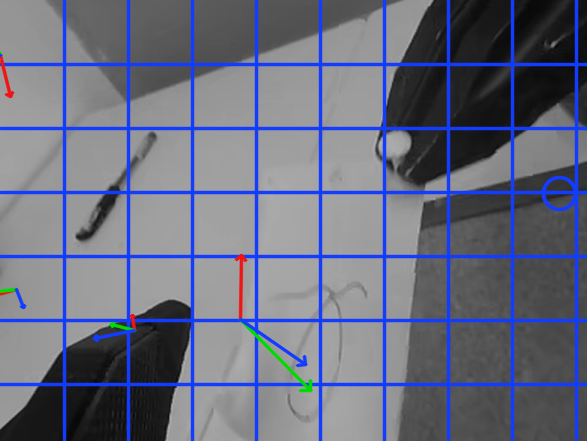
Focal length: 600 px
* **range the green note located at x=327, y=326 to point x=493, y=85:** 6.3 cm.
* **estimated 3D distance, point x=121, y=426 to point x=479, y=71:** 8.7 cm.
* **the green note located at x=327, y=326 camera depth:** 13.5 cm.
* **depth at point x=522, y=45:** 11.1 cm.
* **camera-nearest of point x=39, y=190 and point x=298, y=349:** Point x=298, y=349.
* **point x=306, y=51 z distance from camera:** 58.3 cm.
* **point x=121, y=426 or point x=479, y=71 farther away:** Point x=479, y=71.
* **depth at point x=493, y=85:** 11.1 cm.
